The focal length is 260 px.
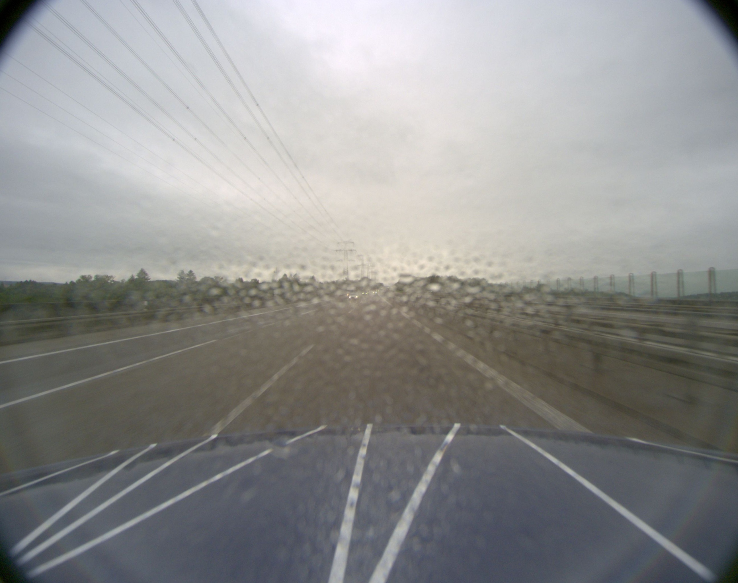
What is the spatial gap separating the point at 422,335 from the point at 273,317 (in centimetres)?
1238

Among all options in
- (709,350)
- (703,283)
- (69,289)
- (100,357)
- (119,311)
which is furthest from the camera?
(69,289)

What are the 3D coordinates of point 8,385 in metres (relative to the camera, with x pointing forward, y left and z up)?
(5.28, 7.38, -1.84)

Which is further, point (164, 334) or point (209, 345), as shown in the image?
point (164, 334)

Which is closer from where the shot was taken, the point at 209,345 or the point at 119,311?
the point at 209,345

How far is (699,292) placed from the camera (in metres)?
20.3

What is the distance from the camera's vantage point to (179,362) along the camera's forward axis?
661 centimetres

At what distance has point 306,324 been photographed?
13.9 metres

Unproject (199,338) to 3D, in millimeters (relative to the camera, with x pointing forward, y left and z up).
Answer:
(10239, 6752, -1757)

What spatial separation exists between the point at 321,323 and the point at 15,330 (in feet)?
39.4

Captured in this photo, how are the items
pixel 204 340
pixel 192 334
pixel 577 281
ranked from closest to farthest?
1. pixel 204 340
2. pixel 192 334
3. pixel 577 281

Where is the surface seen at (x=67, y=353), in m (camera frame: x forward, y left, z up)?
(8.26, 9.65, -1.87)

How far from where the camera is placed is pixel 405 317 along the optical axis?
53.4 feet

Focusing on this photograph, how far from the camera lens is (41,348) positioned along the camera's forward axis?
9.17m

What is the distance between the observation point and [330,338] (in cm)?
952

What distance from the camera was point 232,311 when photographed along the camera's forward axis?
2493 centimetres

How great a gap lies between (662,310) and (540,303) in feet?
50.5

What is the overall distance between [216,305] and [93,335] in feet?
37.6

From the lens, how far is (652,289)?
23645 millimetres

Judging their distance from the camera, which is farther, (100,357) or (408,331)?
(408,331)

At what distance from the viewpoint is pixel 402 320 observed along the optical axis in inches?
585

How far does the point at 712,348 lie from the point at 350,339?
8.13 m

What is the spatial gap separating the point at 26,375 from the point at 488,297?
202 ft
